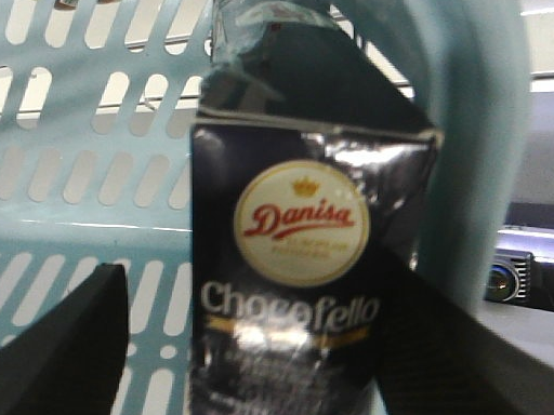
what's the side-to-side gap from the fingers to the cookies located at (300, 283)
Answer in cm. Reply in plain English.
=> For the cookies located at (300, 283): 0.9 cm to the right.
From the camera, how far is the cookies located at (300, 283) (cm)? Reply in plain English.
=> Around 9.1 cm.
